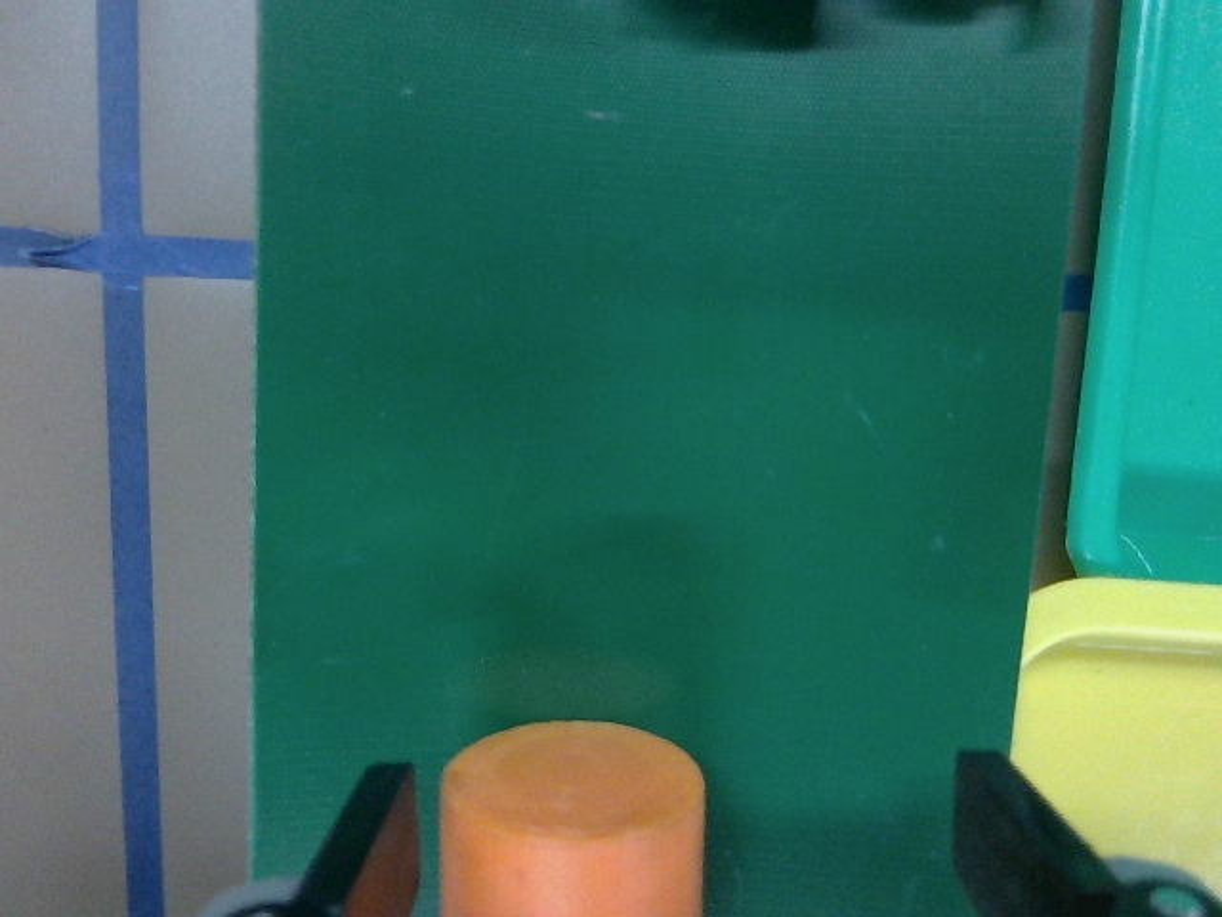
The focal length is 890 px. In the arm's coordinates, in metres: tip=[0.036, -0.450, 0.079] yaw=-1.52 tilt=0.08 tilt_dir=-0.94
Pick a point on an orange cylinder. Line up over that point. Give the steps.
Orange cylinder: pixel (569, 820)
Where the gripper would land: (680, 778)
Gap right in the image ~ -0.020 m
Gap up in the image ~ 0.001 m
Image right, in the arm's axes = (cos(yaw), sin(yaw)) = (cos(-1.52), sin(-1.52)) = (0.051, -0.999)
Image up, in the arm's axes = (-sin(yaw), cos(yaw)) = (0.999, 0.051)
Move = gap right * image right + gap up * image up = -0.020 * (0.051, -0.999) + 0.001 * (0.999, 0.051) = (0.000, 0.020) m
Target = tip + move = (0.036, -0.450) + (0.000, 0.020) = (0.036, -0.430) m
Distance to move = sqrt(0.000**2 + 0.020**2) = 0.02000 m
Lined up before the move (within 0.02 m)? 0.02000 >= 0.02, so no
